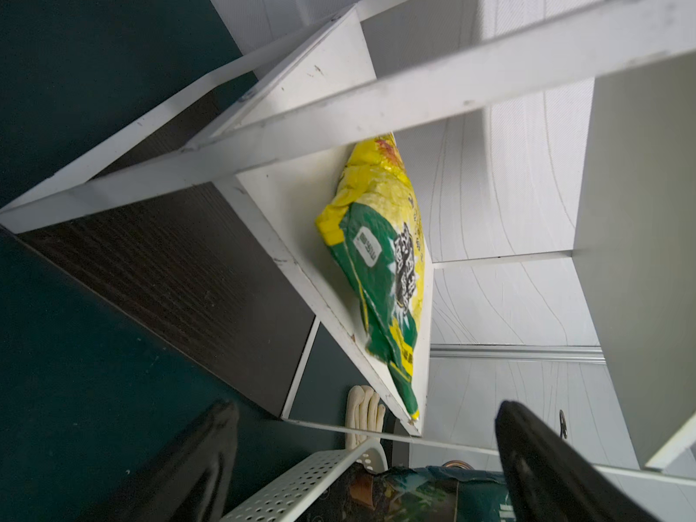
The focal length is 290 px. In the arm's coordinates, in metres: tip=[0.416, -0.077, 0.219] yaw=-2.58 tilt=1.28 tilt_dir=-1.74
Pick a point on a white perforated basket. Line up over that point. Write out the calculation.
White perforated basket: pixel (283, 499)
Spot straight below the gripper: (50, 391)
Offset right in the image ≈ 0.159 m
Offset up in the image ≈ -0.095 m
Image right, in the arm's axes = (cos(yaw), sin(yaw)) = (cos(-2.58), sin(-2.58)) = (-0.846, -0.533)
Image up, in the arm's axes = (-sin(yaw), cos(yaw)) = (0.533, -0.846)
Move = offset right * image right + offset up * image up = 0.159 * (-0.846, -0.533) + (-0.095) * (0.533, -0.846) = (-0.185, -0.004) m
Goal = tip + move = (0.416, -0.077) + (-0.185, -0.004) = (0.231, -0.081) m
Length of the move = sqrt((-0.185)^2 + (-0.004)^2) = 0.185 m
Lined up to begin with (within 0.02 m)? 0.185 >= 0.02, so no
